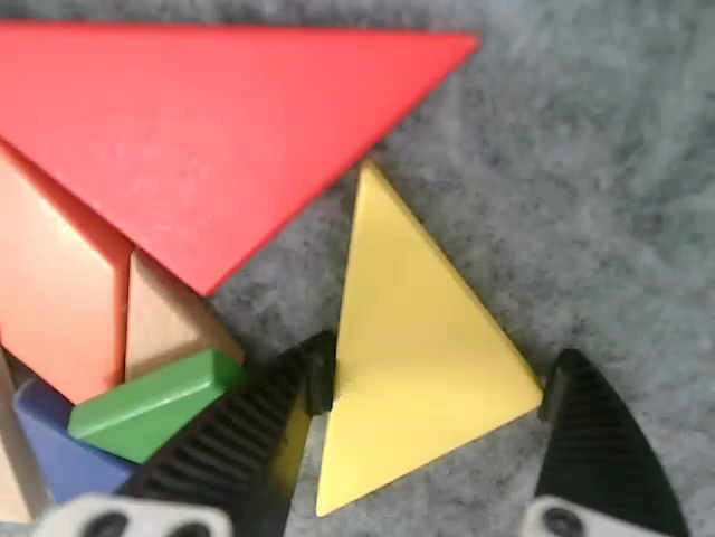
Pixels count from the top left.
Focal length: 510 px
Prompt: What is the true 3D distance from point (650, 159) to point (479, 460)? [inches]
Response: roughly 3.3 inches

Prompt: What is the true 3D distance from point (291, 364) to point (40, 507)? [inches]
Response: roughly 3.7 inches

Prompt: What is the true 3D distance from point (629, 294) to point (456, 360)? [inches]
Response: roughly 1.5 inches

